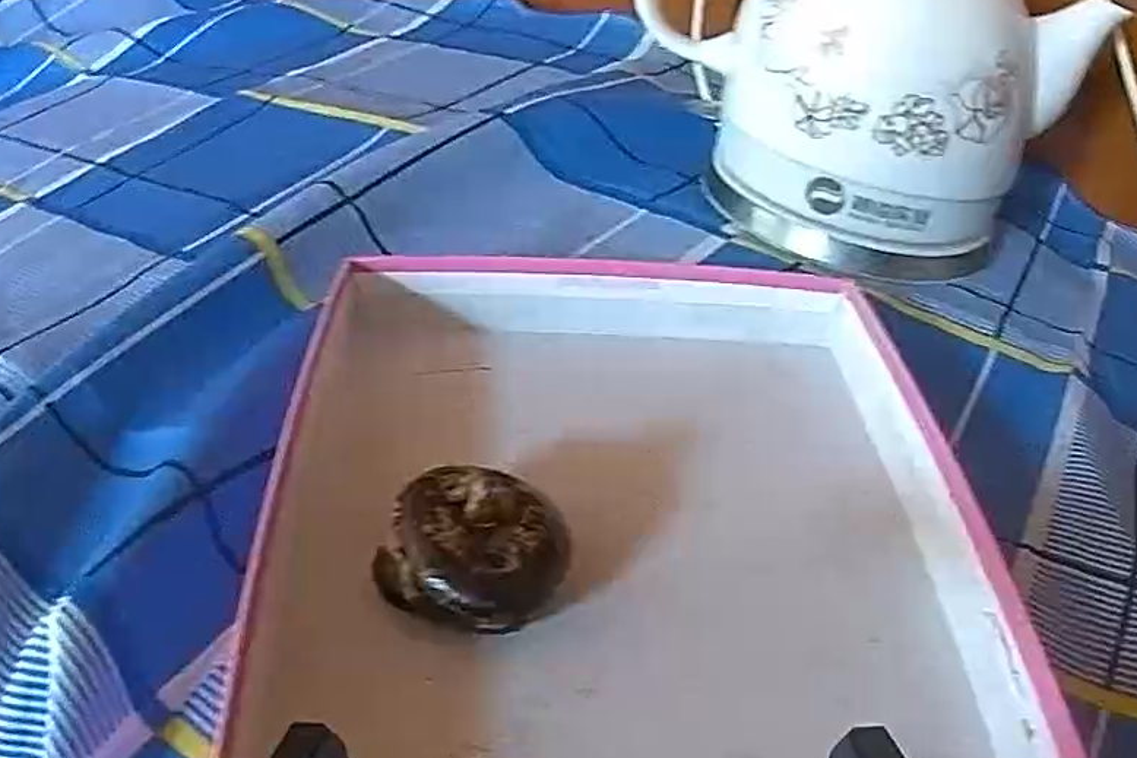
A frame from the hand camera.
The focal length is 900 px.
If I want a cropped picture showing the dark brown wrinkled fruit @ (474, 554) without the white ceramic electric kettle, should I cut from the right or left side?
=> Right.
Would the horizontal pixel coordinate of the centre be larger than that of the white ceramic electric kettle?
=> No.
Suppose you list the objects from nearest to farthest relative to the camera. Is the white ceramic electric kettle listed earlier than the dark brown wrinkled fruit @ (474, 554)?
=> No.
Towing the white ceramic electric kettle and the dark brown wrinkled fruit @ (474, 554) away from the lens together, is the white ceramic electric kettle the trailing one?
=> No.
